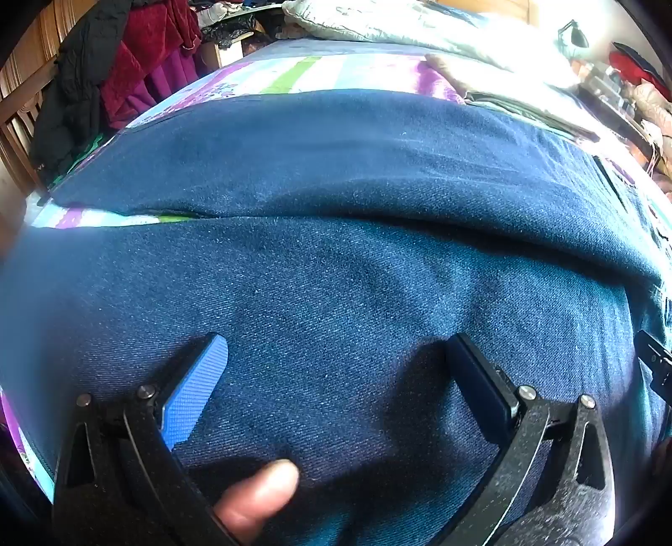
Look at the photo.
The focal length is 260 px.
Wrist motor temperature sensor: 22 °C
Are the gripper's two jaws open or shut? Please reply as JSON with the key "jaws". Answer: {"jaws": "open"}
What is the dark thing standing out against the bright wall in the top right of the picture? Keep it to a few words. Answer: A small desk lamp
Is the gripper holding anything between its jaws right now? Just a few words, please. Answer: No, nothing gripped
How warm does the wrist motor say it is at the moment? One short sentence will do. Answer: The wrist motor temperature reads 22 °C.
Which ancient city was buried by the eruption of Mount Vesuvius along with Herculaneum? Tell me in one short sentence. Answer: Pompeii was buried along with Herculaneum in 79 AD.
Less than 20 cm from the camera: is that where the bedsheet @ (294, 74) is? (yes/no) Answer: no
